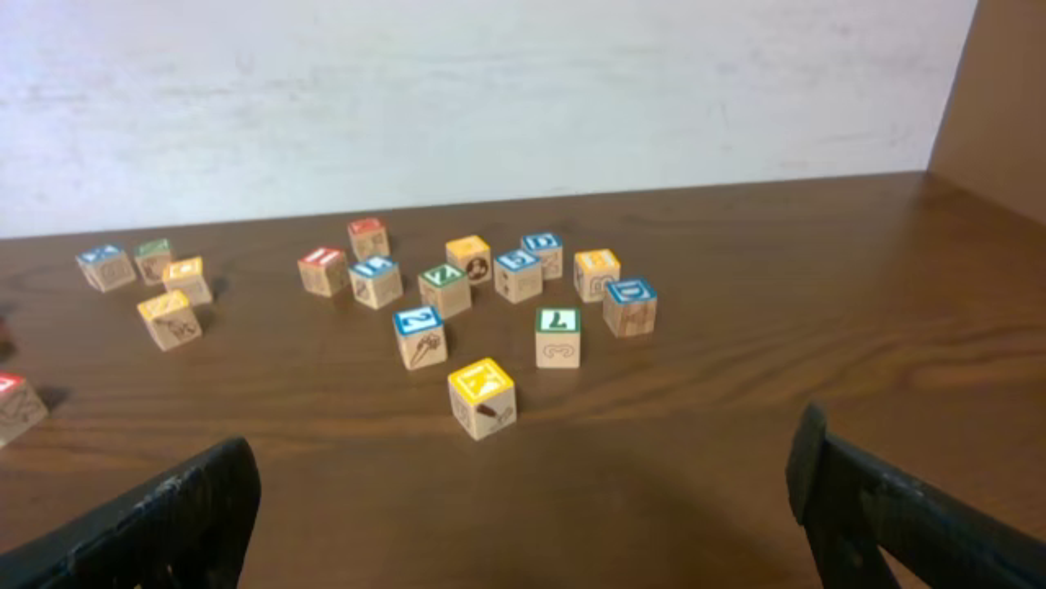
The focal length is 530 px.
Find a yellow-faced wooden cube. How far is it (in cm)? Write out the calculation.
Location: (597, 267)
Edge pixels: (597, 251), (597, 300)
Apparent size = 300 - 251 = 49 px
Real size: about 4.1 cm
Distance from the camera = focal length * real size / apparent size = 530 * 4.1 / 49 = 44.3 cm
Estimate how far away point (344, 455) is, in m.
0.31
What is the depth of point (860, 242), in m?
0.50
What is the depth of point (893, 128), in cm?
63.1
